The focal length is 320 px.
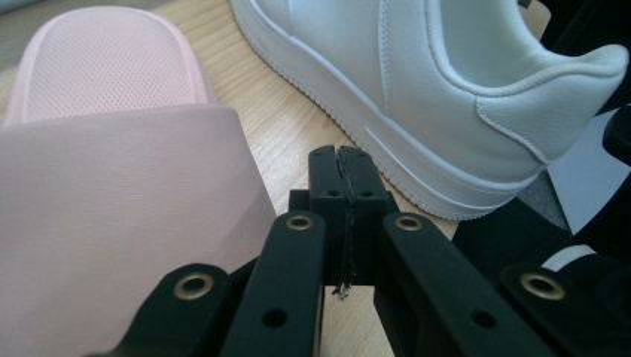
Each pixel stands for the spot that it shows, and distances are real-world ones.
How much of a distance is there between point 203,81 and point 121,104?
0.043m

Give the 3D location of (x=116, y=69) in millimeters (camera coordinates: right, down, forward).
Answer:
(-99, -55, 160)

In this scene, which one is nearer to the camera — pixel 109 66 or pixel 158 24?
pixel 109 66

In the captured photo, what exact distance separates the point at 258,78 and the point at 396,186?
4.62 inches

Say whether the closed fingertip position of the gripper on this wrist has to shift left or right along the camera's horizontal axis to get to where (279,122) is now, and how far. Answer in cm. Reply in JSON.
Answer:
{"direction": "left", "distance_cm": 3.3}

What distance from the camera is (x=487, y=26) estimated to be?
0.453ft

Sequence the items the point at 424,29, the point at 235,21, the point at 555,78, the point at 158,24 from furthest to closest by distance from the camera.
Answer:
the point at 235,21 > the point at 158,24 > the point at 424,29 > the point at 555,78

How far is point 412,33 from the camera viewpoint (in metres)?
0.145

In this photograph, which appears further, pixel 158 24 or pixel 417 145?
pixel 158 24

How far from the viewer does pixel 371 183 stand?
0.301ft

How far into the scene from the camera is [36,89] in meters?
0.145

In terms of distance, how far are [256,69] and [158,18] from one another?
65mm

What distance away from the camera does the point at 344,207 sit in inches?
3.33

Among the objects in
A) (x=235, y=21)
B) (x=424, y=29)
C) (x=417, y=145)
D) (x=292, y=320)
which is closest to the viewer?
(x=292, y=320)

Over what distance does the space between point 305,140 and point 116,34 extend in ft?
0.385

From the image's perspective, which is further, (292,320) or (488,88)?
(488,88)

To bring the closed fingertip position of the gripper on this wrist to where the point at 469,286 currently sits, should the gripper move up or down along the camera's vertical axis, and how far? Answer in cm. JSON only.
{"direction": "down", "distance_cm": 1.7}

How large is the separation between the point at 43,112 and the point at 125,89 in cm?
3.4

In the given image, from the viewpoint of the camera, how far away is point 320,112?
0.215 m

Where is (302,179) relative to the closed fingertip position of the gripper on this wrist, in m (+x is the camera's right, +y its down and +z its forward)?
(-0.017, -0.002, 0.073)

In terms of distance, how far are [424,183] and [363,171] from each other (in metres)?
0.086

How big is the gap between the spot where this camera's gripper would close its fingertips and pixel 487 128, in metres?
0.072

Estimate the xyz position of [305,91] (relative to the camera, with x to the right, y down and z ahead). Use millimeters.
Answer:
(-6, -58, 215)

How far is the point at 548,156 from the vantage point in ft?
0.466

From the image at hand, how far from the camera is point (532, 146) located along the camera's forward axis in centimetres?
13.7

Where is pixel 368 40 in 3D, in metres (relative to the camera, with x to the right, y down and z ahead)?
(0.027, -0.069, 0.162)

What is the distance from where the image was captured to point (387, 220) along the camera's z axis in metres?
0.077
